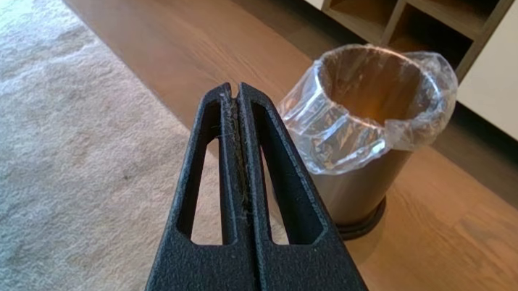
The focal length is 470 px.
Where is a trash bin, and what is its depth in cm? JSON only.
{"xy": [365, 140], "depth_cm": 66.5}
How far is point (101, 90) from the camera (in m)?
1.137
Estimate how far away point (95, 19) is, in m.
1.321
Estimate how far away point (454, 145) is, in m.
1.075
